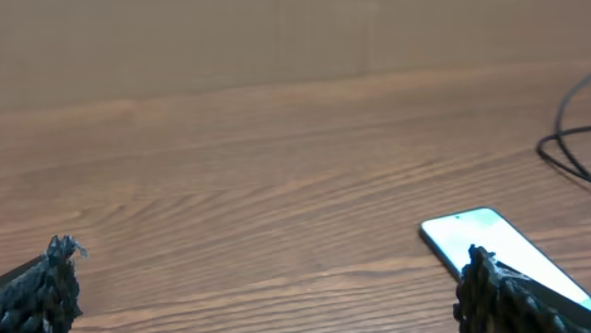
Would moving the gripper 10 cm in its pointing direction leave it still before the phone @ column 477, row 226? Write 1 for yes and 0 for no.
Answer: 1
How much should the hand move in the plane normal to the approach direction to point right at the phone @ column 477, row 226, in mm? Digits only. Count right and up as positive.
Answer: [+174, -154]
